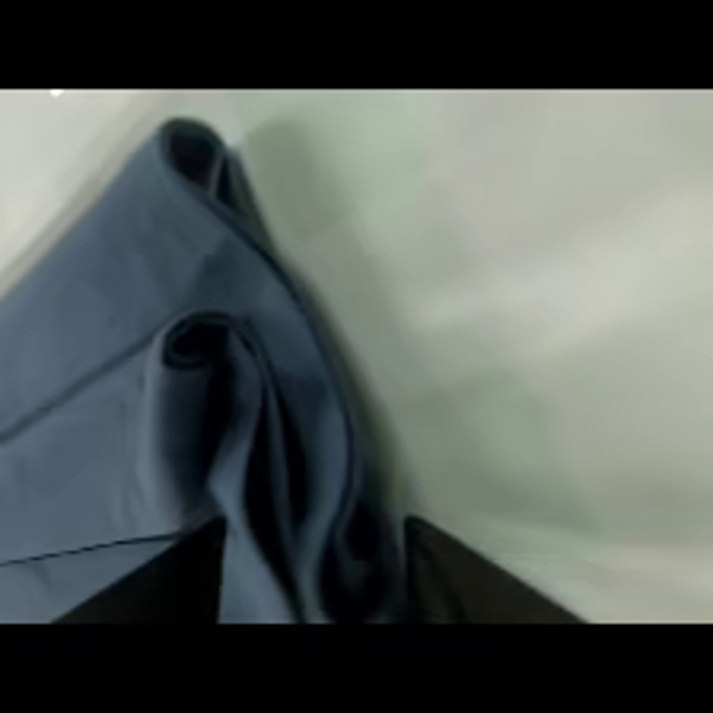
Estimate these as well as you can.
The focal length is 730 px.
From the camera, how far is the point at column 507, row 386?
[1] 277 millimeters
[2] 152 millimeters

[2] 152 millimeters

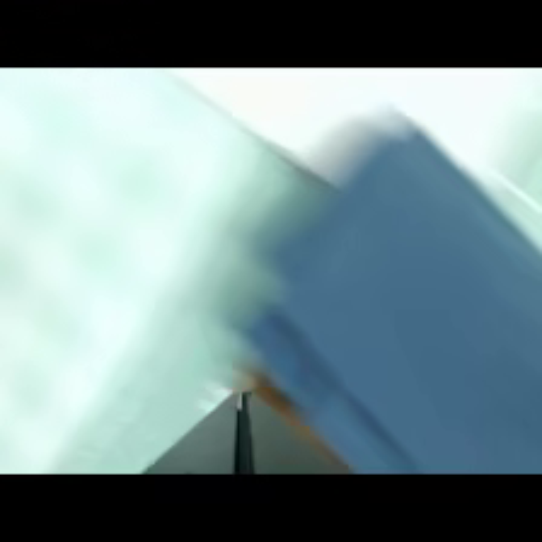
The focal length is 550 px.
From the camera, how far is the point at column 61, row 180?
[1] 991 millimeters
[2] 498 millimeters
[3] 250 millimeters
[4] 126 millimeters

[2] 498 millimeters

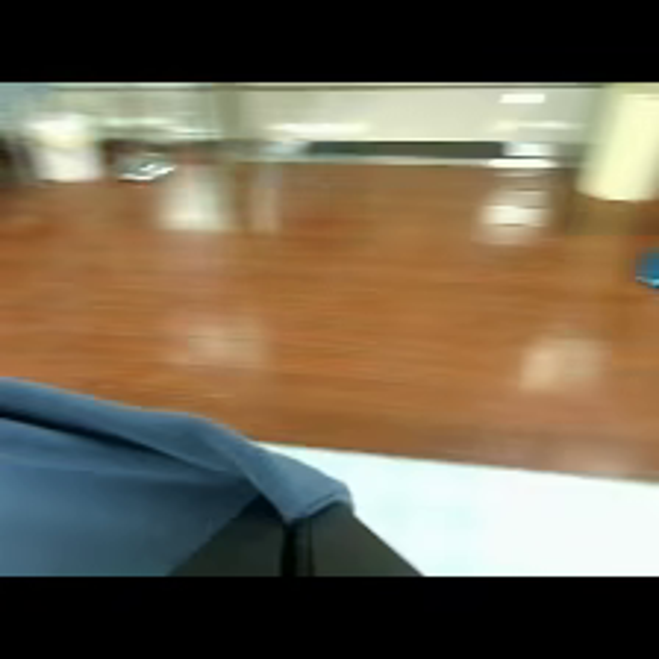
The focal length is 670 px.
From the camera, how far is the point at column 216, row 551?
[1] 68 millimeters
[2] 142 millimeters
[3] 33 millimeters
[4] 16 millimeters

[2] 142 millimeters

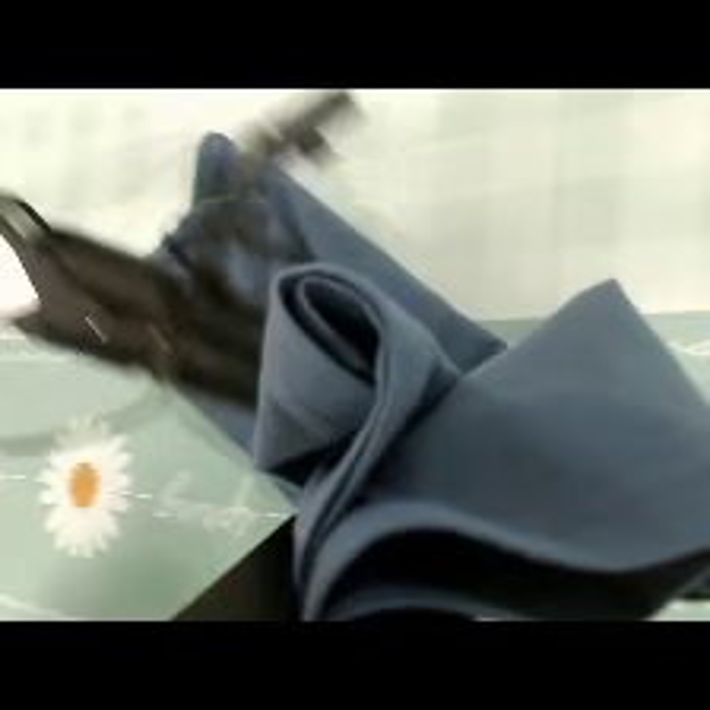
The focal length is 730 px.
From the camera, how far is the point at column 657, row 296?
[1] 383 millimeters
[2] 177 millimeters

[1] 383 millimeters

